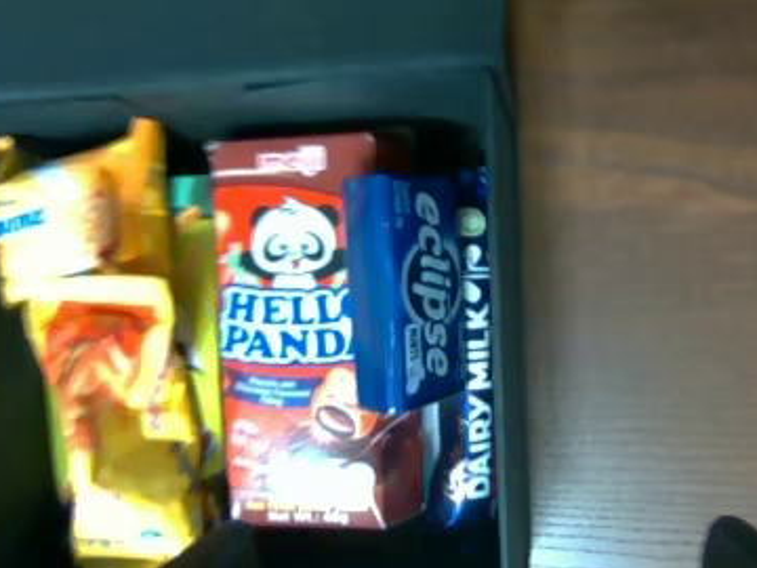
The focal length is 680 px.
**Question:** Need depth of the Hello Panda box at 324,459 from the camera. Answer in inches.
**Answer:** 9.6

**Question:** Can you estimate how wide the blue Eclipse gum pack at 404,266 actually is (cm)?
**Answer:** 3.7

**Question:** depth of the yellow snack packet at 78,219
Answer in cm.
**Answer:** 23.0

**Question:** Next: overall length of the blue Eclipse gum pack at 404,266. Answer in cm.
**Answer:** 7.4

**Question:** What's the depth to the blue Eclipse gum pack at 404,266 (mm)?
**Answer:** 217

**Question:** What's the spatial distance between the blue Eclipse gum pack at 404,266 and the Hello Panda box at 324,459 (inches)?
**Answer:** 3.1

